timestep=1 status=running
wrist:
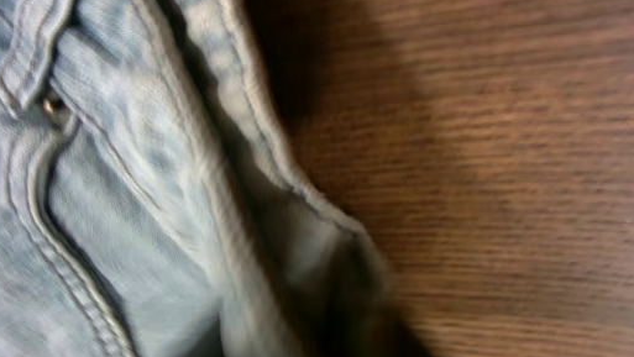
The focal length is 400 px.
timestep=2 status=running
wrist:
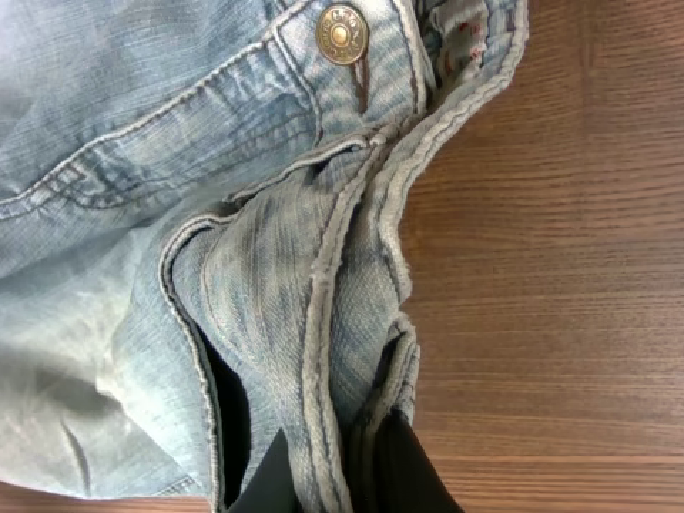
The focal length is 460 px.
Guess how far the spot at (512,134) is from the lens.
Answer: The camera's distance to the spot at (512,134) comes out to 19.7 cm.
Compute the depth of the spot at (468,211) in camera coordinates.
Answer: The distance between the lens and the spot at (468,211) is 21.1 cm.
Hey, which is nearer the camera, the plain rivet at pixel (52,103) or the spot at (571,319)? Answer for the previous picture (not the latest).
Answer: Between the plain rivet at pixel (52,103) and the spot at (571,319), the one more in the foreground is the spot at (571,319).
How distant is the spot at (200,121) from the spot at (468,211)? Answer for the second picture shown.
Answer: The Euclidean distance from the spot at (468,211) to the spot at (200,121) measures 13.1 cm.
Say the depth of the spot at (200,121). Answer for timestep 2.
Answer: The estimated depth of the spot at (200,121) from the camera is 21.7 cm.
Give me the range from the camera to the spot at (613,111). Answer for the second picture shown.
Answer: The distance from the camera to the spot at (613,111) is 18.5 cm.
